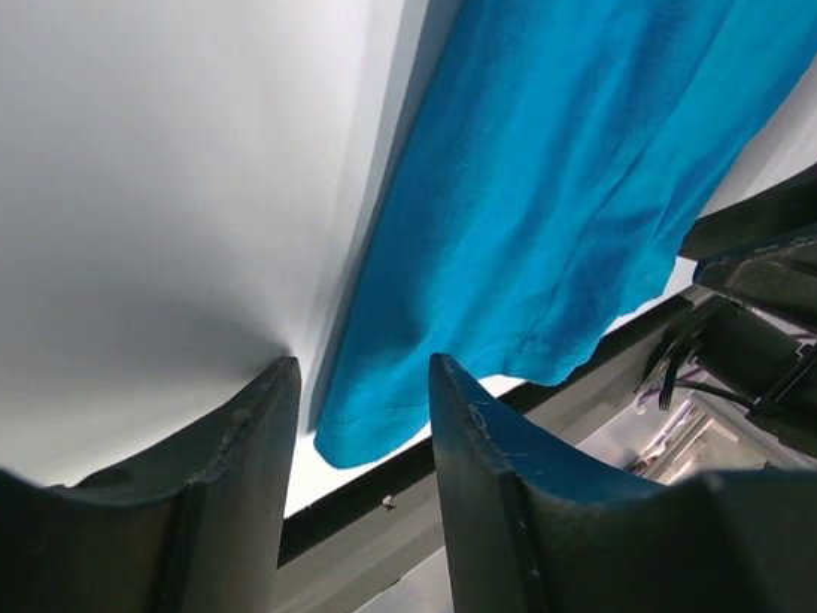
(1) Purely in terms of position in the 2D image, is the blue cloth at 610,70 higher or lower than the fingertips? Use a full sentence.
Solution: In the 2D image, the blue cloth at 610,70 appears higher than the fingertips.
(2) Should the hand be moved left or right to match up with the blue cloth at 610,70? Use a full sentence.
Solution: The side of the gripper that the blue cloth at 610,70 is on is the right.
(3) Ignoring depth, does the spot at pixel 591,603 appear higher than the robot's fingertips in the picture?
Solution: No.
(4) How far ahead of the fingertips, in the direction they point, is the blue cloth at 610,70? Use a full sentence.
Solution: The forward distance from the fingertips along the gripper's pointing direction to the blue cloth at 610,70 is 2.0 inches.
